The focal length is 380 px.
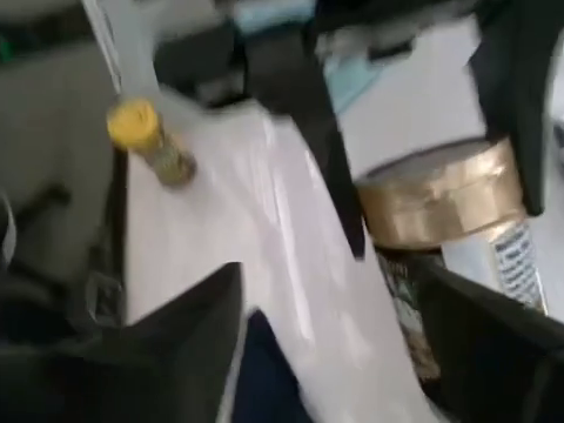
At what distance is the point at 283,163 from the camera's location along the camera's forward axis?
44.9 centimetres

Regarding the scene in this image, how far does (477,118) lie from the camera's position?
0.42m

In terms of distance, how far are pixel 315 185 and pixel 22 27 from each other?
1.870 feet

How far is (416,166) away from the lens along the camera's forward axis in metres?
0.14

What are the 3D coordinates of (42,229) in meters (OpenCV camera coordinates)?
(-0.914, 0.070, 1.481)

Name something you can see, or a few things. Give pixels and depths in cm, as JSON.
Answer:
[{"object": "jar", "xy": [457, 229], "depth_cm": 12.2}]

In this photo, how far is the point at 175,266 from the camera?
42.6 cm

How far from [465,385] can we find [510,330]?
0.02 meters

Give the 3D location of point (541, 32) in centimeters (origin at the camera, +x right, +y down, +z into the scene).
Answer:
(8.6, -6.0, 12.2)

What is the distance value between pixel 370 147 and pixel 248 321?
0.23 m

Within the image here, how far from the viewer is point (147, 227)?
17.87 inches

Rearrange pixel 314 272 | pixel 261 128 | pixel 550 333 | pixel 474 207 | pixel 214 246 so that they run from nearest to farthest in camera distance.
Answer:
pixel 550 333 → pixel 474 207 → pixel 314 272 → pixel 214 246 → pixel 261 128

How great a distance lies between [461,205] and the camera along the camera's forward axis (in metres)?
0.12

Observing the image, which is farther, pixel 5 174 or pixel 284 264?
pixel 5 174

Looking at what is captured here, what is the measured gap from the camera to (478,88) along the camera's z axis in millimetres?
160

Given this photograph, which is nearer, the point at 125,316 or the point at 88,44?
the point at 125,316

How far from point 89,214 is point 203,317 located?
1.57 meters

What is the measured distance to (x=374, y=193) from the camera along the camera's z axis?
0.14 m
